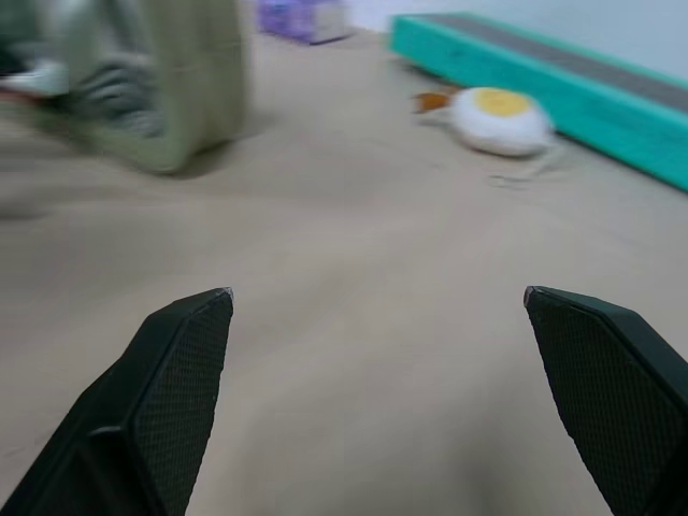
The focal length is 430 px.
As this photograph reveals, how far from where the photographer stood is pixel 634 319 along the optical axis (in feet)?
0.238

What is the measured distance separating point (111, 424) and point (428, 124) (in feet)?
1.269

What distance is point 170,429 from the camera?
0.215 feet

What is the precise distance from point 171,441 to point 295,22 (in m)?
0.622

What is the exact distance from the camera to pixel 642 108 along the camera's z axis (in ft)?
1.116

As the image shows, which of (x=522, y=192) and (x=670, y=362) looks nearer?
(x=670, y=362)

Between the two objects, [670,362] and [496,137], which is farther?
[496,137]

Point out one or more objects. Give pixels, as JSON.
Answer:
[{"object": "pouch", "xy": [192, 87]}]

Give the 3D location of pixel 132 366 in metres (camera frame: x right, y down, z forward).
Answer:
(-0.032, 0.017, 0.064)

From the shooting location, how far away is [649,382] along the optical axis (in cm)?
6.2

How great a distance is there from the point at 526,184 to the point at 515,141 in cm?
4.2

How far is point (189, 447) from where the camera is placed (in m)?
0.072

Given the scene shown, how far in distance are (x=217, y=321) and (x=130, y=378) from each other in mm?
30

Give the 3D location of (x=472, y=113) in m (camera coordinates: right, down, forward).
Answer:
(0.108, -0.119, 0.348)

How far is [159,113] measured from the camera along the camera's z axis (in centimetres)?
26.5

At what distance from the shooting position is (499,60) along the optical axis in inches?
16.16

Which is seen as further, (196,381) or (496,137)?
(496,137)

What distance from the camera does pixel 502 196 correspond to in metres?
0.302
